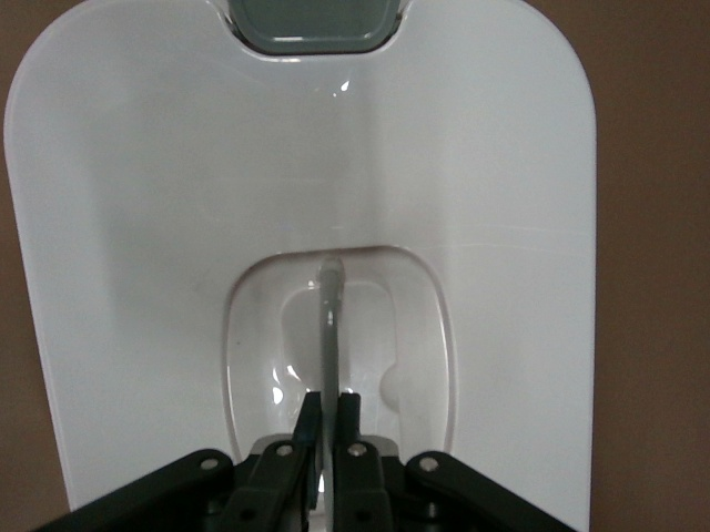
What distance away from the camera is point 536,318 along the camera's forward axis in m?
0.211

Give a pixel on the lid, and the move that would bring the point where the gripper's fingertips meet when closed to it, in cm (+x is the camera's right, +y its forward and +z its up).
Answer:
(144,222), offset (-8.5, 2.7, 8.4)

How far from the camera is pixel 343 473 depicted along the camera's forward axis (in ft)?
0.349

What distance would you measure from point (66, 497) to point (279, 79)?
0.720 ft

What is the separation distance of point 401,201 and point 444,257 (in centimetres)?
3.5

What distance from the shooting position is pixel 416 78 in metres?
0.191

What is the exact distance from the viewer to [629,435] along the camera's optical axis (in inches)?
14.07

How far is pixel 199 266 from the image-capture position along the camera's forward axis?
199mm

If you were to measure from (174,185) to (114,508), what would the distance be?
13.5 centimetres

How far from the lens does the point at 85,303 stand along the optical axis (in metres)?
0.189

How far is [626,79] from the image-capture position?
317 mm

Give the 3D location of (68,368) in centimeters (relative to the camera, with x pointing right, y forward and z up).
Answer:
(-12.9, 18.9, -4.4)

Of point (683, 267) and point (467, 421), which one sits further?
point (683, 267)

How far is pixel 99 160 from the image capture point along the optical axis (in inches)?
7.17

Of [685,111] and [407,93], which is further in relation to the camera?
[685,111]

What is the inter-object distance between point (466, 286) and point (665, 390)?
0.846ft

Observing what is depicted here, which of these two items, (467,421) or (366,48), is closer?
(366,48)

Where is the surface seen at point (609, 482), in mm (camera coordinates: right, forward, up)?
(215, 365, -182)

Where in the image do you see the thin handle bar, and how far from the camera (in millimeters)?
(328,321), 192 millimeters
